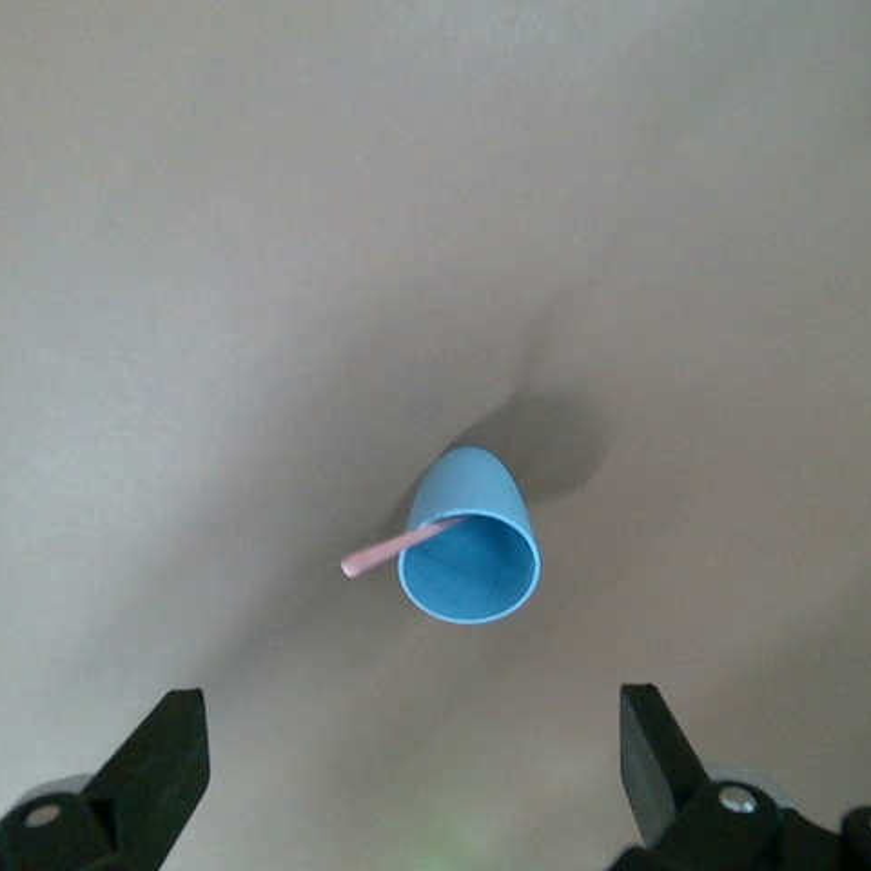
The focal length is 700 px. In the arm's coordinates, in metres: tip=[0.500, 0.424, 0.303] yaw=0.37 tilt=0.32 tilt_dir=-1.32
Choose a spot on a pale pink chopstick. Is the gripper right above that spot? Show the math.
Pale pink chopstick: at (381, 552)
Where the gripper would land: (456, 328)
Error right in the picture ≈ -0.027 m
Error up in the picture ≈ -0.052 m
Picture right, in the arm's axes = (cos(yaw), sin(yaw)) = (cos(0.37), sin(0.37)) = (0.932, 0.362)
Picture up, in the arm's axes = (-sin(yaw), cos(yaw)) = (-0.362, 0.932)
Move = error right · picture right + error up · picture up = -0.027 · (0.932, 0.362) + (-0.052) · (-0.362, 0.932) = (-0.006, -0.058) m
Goal = tip + move = (0.500, 0.424) + (-0.006, -0.058) = (0.494, 0.366) m
Distance to move = √((-0.006)² + (-0.058)²) = 0.058 m
Lined up (within 0.02 m)? 0.058 ≥ 0.02, so no
